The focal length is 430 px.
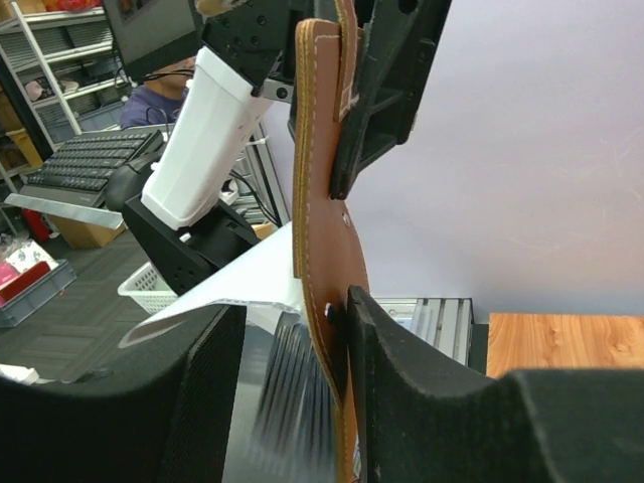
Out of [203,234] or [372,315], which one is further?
[203,234]

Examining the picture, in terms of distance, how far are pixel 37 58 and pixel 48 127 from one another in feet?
1.95

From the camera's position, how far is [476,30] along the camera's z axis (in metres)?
0.54

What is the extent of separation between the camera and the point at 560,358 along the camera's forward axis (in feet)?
1.92

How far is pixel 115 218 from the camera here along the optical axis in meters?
0.49

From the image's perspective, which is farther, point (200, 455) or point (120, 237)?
point (120, 237)

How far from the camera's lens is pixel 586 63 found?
20.47 inches

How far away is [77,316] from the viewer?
2.80 metres

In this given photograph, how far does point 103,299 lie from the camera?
291.9 centimetres

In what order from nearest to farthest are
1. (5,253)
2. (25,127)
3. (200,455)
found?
(200,455) → (5,253) → (25,127)

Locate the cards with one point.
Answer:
(289, 404)

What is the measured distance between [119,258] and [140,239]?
345.0cm

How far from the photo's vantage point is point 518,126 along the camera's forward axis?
1.899ft

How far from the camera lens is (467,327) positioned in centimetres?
68.1

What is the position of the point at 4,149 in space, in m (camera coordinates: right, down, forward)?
(-3.098, -0.899, 4.121)

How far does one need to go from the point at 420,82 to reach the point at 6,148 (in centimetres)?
508.3

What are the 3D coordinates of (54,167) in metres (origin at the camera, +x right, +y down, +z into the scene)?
(-0.448, -0.124, 0.711)

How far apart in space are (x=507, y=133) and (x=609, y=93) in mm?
120
